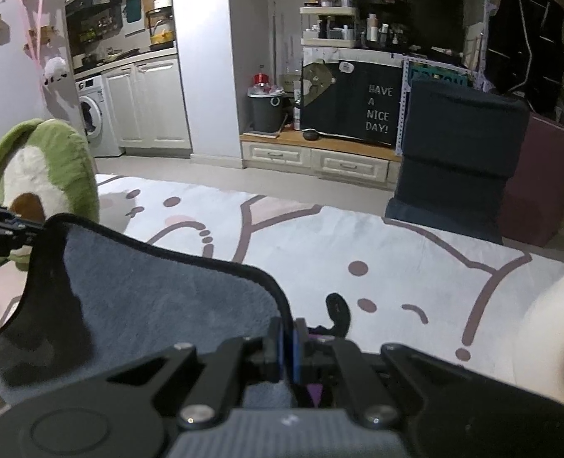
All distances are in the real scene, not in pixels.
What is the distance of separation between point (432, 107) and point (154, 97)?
207.5 centimetres

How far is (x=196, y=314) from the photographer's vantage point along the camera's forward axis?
172 mm

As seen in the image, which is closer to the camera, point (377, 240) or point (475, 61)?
point (377, 240)

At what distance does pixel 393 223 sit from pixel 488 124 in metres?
0.668

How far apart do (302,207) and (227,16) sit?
1781 millimetres

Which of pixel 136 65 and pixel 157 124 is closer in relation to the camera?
pixel 136 65

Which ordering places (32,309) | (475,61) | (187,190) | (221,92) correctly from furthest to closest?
(221,92) > (475,61) > (187,190) > (32,309)

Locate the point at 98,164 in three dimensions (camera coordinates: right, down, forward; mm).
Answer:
(-1742, -641, 2531)

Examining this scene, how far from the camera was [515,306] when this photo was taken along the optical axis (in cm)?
23.8

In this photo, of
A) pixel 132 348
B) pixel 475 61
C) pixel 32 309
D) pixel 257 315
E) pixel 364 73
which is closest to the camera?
pixel 257 315

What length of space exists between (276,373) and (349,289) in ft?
0.639

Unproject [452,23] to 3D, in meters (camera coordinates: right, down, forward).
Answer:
(1.066, -1.347, 1.430)

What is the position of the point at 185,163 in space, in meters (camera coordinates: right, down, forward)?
(-0.767, -0.524, 2.343)

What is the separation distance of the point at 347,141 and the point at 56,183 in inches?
71.58

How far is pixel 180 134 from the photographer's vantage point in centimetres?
226.1

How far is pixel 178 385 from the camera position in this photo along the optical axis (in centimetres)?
6.9

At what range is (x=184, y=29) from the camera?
1.682 meters

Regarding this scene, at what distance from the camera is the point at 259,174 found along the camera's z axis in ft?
6.917

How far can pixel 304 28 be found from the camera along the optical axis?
1645mm

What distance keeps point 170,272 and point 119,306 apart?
0.169ft

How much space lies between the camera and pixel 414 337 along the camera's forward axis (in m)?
0.226

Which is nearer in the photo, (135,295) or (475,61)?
(135,295)

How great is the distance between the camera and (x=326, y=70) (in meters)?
1.681
